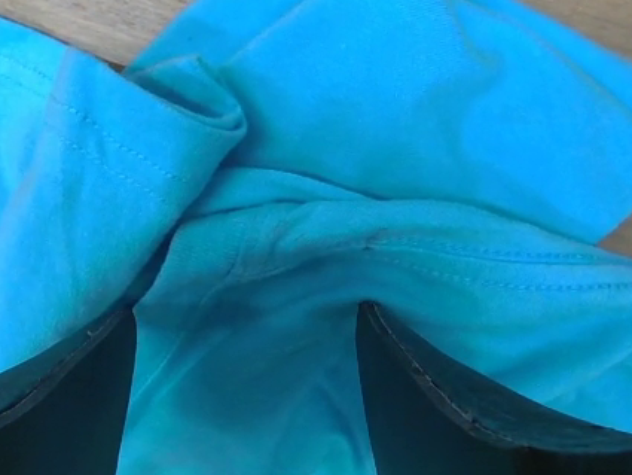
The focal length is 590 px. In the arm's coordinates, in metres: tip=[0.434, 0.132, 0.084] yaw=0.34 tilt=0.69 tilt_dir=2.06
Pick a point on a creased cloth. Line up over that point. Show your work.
Creased cloth: pixel (378, 130)
Where the gripper would land: (248, 313)
Offset right in the image ~ 0.032 m
Offset up in the image ~ 0.047 m
Image right, in the arm's axes = (cos(yaw), sin(yaw)) = (cos(0.34), sin(0.34)) = (0.943, 0.333)
Image up, in the arm's axes = (-sin(yaw), cos(yaw)) = (-0.333, 0.943)
Move = offset right * image right + offset up * image up = 0.032 * (0.943, 0.333) + 0.047 * (-0.333, 0.943) = (0.015, 0.055) m
New position = tip + move = (0.434, 0.132) + (0.015, 0.055) = (0.449, 0.187) m
Length of the move = sqrt(0.015**2 + 0.055**2) = 0.057 m
Lined up already (within 0.02 m)? 0.057 >= 0.02, so no
